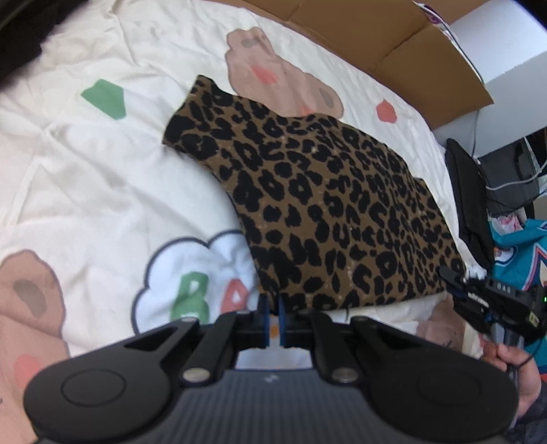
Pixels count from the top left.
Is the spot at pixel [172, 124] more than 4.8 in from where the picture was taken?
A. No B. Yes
B
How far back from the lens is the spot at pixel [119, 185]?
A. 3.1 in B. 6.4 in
B
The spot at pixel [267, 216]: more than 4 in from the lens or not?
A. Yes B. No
A
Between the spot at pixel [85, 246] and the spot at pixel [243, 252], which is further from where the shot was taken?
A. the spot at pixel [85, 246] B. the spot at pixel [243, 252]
B
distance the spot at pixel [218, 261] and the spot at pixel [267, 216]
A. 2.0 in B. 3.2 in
A
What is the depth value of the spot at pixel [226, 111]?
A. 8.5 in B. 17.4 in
A
